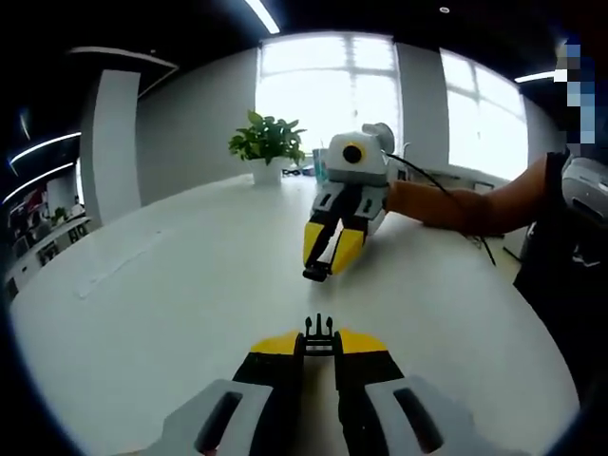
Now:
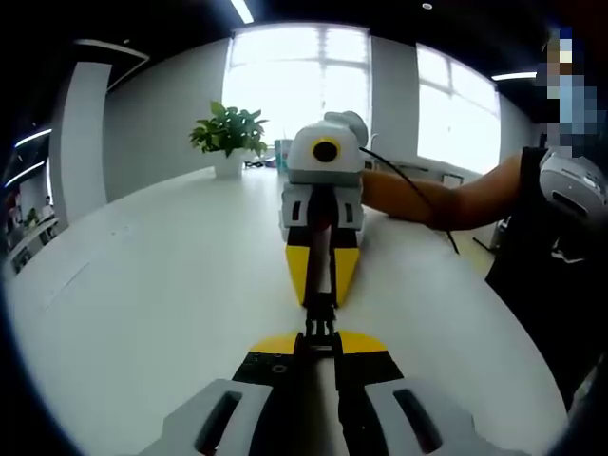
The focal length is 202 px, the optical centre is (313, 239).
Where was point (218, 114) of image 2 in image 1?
[255, 123]
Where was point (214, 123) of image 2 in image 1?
[252, 132]
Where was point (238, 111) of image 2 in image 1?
[276, 121]
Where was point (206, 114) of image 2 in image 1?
[244, 123]
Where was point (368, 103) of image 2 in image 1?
[398, 110]
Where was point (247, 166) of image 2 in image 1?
[284, 174]
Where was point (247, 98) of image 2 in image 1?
[280, 107]
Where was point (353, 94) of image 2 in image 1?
[384, 102]
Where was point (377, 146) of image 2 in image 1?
[410, 155]
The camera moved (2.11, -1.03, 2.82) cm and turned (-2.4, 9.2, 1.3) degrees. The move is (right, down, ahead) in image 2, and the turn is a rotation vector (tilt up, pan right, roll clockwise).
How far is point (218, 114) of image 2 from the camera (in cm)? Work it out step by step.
In image 1: (255, 123)
Lens distortion: too large to triangulate
Depth by eye ~ 71.5 cm
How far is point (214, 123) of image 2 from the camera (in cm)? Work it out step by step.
In image 1: (252, 132)
Lens distortion: too large to triangulate
Depth by eye ~ 71.9 cm
